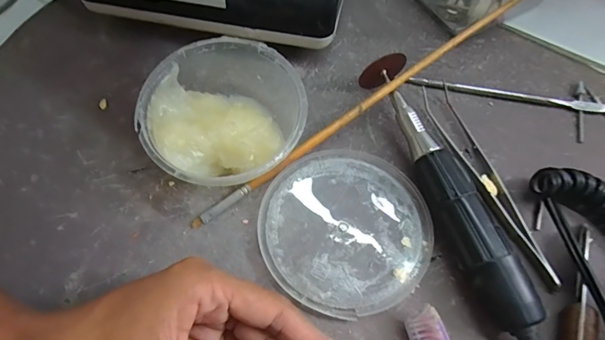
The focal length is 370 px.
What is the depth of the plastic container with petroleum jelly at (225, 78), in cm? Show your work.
Opposite edges: (134, 111), (308, 111)
Physical size across the line of sight: about 11.6 cm
Size in the image = 308 - 134 = 174 px
Distance from the camera = focal length * physical size / size in the image = 370 * 11.6 / 174 = 24.7 cm
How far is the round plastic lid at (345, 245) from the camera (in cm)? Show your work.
Opposite edges: (257, 234), (434, 234)
Physical size across the line of sight: about 11.2 cm
Size in the image = 434 - 257 = 177 px
Distance from the camera = focal length * physical size / size in the image = 370 * 11.2 / 177 = 23.4 cm
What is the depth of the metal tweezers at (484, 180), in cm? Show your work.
Opposite edges: (423, 97), (556, 288)
Physical size across the line of sight: about 15.0 cm
Size in the image = sqrt((556 - 423)^2 + (288 - 97)^2) = 233 px
Distance from the camera = focal length * physical size / size in the image = 370 * 15.0 / 233 = 23.8 cm
